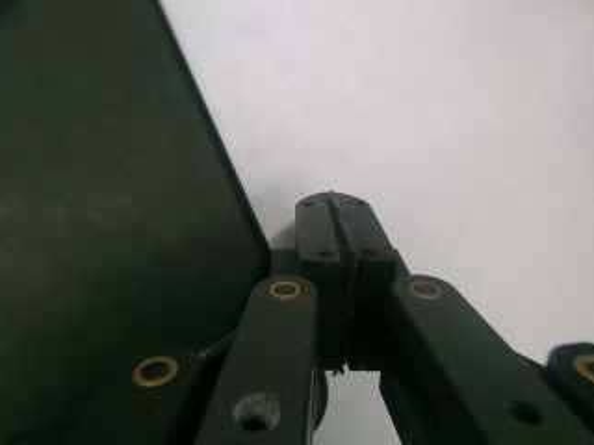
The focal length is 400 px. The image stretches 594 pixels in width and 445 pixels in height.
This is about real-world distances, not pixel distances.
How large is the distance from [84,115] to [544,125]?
0.17 m

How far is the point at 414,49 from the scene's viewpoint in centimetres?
14.6

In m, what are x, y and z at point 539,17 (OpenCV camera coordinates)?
(0.109, -0.093, 0.183)

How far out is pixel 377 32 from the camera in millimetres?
140

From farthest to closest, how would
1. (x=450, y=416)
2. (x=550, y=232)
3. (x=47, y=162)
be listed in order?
1. (x=550, y=232)
2. (x=47, y=162)
3. (x=450, y=416)

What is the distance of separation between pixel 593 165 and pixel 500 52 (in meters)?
0.06

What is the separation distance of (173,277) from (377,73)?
9.6 centimetres

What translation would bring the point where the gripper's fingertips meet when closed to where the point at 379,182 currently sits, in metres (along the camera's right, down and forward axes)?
(0.018, -0.014, 0.015)

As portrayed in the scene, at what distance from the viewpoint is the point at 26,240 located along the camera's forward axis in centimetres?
7.7

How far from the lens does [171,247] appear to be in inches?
3.46

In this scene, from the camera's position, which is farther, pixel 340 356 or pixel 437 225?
pixel 437 225

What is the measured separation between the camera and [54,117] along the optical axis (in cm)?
8.5

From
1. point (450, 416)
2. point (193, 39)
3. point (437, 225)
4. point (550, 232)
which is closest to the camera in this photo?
point (450, 416)

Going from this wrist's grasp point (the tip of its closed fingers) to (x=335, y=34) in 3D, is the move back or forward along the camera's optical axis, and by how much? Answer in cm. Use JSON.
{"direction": "forward", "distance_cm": 2.1}

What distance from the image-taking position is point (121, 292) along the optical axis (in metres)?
0.08

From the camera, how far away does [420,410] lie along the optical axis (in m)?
0.06

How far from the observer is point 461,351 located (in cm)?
5.8

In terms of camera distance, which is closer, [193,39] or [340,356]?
[340,356]

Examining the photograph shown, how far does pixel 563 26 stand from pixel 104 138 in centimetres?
20.9

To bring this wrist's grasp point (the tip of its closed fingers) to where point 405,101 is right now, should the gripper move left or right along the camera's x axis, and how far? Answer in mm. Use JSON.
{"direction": "right", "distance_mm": 30}

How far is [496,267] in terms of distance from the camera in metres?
0.14

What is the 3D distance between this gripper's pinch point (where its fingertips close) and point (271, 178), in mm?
20

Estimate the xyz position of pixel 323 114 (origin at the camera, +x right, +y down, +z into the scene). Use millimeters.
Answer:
(8, -33, 124)

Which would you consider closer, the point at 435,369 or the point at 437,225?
the point at 435,369

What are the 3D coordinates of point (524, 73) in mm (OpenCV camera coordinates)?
(95, -62, 169)

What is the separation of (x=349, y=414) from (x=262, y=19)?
0.12m

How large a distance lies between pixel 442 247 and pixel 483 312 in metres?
0.03
